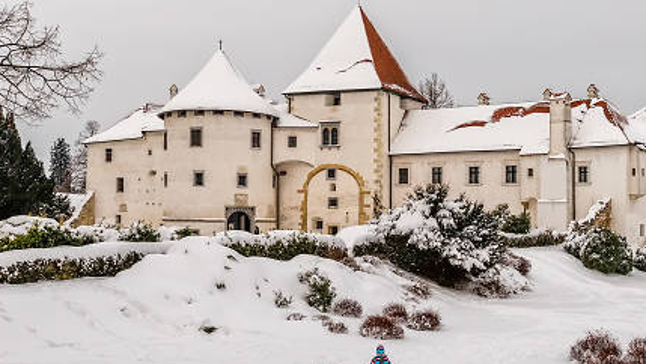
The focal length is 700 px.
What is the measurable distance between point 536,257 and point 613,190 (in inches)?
398

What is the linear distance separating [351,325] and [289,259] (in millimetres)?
5474

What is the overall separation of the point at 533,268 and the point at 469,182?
13.1m

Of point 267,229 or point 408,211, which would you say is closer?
point 408,211

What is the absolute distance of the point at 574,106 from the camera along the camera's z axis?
40.2 metres

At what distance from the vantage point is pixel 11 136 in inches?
1513

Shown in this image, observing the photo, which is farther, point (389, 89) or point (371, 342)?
point (389, 89)

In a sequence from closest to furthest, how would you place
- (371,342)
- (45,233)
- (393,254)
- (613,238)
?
(371,342) < (45,233) < (393,254) < (613,238)

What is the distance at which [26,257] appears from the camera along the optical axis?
15.9 metres

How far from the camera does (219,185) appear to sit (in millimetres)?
39081

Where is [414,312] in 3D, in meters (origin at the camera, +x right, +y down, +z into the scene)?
(2.34, 3.31, 17.43)

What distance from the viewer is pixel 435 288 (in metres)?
22.5

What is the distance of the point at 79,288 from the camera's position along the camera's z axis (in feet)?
50.3

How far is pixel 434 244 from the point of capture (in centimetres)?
2228

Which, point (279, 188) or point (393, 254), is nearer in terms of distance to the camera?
point (393, 254)

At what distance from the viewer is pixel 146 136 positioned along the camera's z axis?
46184mm

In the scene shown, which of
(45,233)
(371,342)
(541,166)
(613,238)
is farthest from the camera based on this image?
(541,166)

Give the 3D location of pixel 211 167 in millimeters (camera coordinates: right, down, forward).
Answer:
(-5916, -753, 38852)

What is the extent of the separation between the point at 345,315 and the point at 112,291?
527 cm

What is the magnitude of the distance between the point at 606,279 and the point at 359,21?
23831 mm

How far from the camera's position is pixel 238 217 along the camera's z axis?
39.8 metres

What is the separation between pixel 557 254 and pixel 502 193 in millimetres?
9325

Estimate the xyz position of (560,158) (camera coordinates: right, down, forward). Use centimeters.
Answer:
(1286, -129, 3644)
